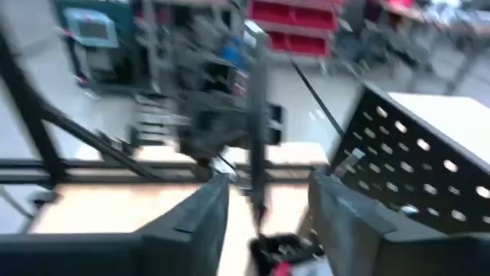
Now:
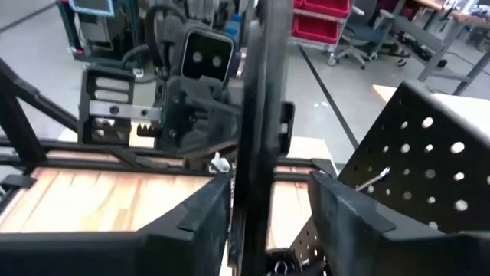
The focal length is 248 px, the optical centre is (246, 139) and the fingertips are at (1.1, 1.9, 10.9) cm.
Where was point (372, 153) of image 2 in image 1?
[351, 141]
